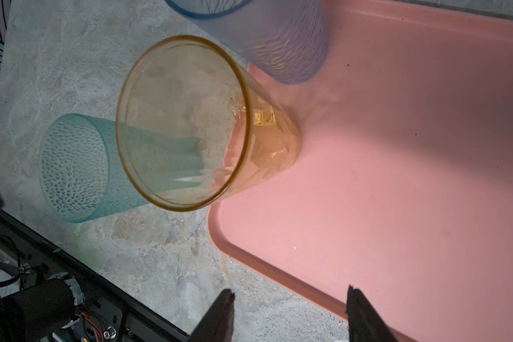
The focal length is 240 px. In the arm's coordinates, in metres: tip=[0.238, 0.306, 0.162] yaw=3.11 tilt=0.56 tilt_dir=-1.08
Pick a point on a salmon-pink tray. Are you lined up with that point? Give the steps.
Salmon-pink tray: at (456, 176)
Going straight down, the gripper lands at: (332, 221)
Error right in the picture: about 0.106 m
Error up in the picture: about 0.041 m
Picture right, in the arm's axes = (cos(yaw), sin(yaw)) = (cos(3.11), sin(3.11)) = (-1.000, 0.032)
Picture up, in the arm's axes = (-sin(yaw), cos(yaw)) = (-0.032, -1.000)
Move = error right * picture right + error up * picture up = 0.106 * (-1.000, 0.032) + 0.041 * (-0.032, -1.000) = (-0.107, -0.038) m
Target = tip + move = (0.238, 0.306) + (-0.107, -0.038) = (0.131, 0.268) m
Distance to move = sqrt((-0.107)^2 + (-0.038)^2) = 0.114 m
Lined up (within 0.02 m)? 0.114 >= 0.02, so no
